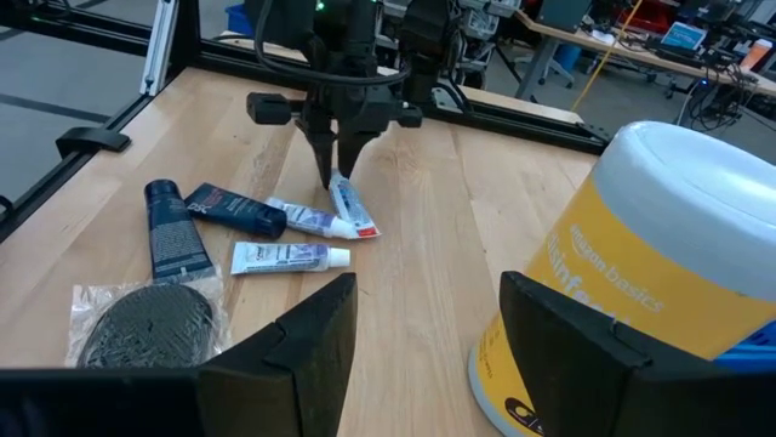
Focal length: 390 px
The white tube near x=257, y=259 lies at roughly 0.337 m from the camera.
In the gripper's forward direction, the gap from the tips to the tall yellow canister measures 0.060 m.
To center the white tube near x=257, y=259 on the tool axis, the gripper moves 0.125 m left and 0.095 m down.
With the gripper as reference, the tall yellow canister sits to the right.
